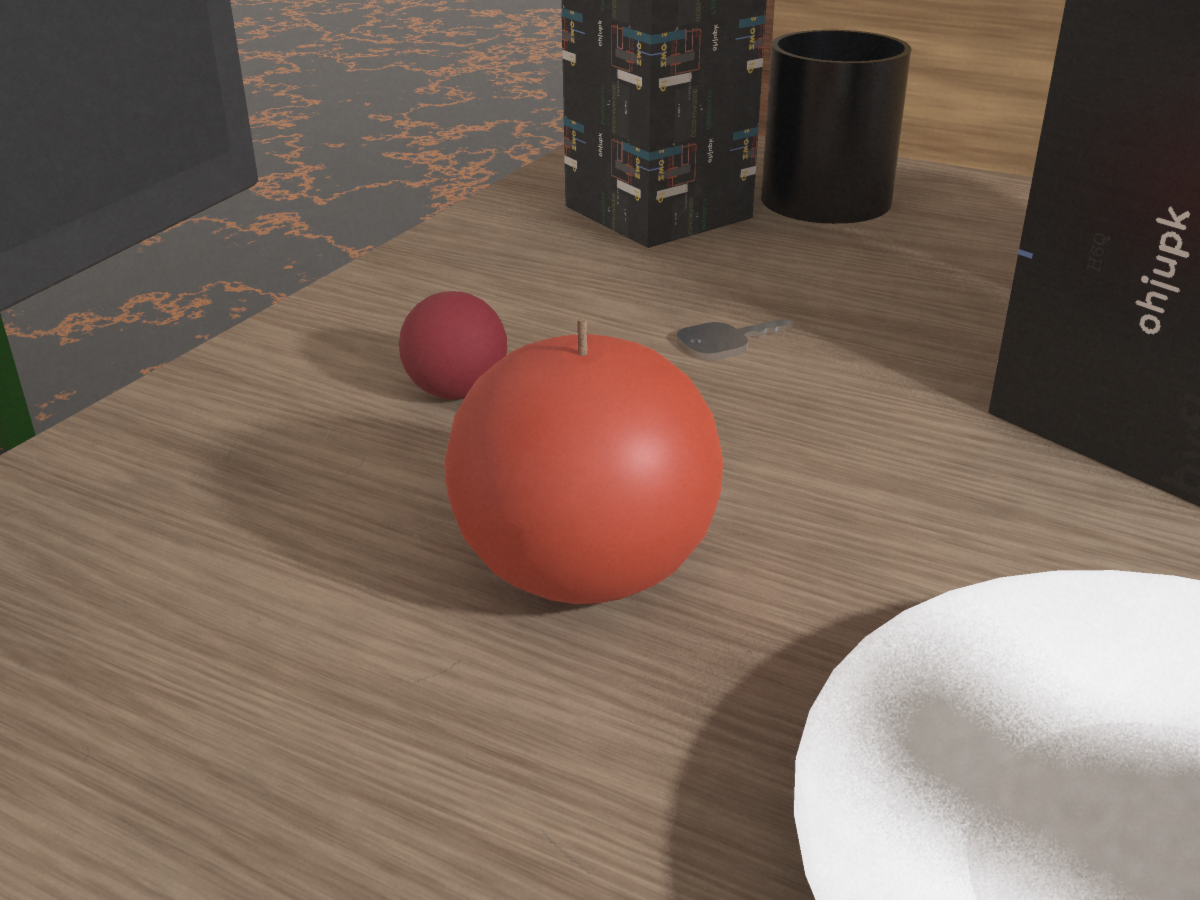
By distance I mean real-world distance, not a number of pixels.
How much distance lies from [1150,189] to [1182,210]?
0.038 feet

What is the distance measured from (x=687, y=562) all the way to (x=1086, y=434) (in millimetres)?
152

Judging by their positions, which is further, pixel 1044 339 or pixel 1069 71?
pixel 1044 339

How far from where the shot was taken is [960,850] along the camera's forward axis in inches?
10.66

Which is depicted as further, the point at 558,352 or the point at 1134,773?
the point at 558,352

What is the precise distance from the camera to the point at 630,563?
1.051ft

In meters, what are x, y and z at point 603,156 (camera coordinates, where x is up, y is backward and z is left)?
(0.141, -0.586, -0.002)

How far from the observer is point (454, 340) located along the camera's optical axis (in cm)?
43.0

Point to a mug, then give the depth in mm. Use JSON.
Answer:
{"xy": [834, 124], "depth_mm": 581}

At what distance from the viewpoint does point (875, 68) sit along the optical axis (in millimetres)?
569

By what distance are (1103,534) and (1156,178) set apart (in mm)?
110

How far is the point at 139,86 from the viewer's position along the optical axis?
0.881 feet

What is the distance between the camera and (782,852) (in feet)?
0.907

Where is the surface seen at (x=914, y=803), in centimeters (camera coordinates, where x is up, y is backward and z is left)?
(-8.0, -27.6, -7.1)

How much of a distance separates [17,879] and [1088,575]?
0.274 m

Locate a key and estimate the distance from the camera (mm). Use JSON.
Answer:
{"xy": [723, 338], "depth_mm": 491}

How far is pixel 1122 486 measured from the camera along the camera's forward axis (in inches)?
15.90

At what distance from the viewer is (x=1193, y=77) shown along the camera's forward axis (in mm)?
348

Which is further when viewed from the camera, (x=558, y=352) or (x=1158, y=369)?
(x=1158, y=369)
